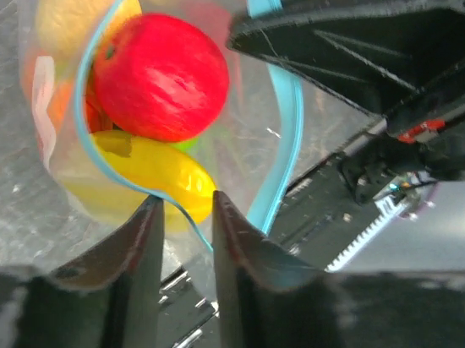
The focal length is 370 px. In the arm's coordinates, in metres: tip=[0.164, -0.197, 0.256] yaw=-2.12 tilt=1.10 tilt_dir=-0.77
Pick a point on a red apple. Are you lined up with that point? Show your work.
Red apple: at (160, 62)
Spot straight below the gripper: (94, 208)
Offset right in the picture ≈ -0.008 m (measured in the arm's xy plane; from this camera angle, the point appears right of the landing spot)
Offset up in the picture ≈ 0.062 m
Picture right, in the arm's axes = (cos(yaw), sin(yaw)) = (cos(-2.12), sin(-2.12)) = (-0.522, -0.853)
Picture up, in the arm's axes = (-sin(yaw), cos(yaw)) = (0.853, -0.522)
Move = offset right * picture right + offset up * picture up = -0.008 * (-0.522, -0.853) + 0.062 * (0.853, -0.522) = (0.057, -0.026) m
Goal = tip + move = (0.164, -0.197) + (0.057, -0.026) = (0.221, -0.223) m
Distance to move = sqrt(0.057^2 + (-0.026)^2) = 0.063 m
Lined up (within 0.02 m)? 0.063 >= 0.02, so no
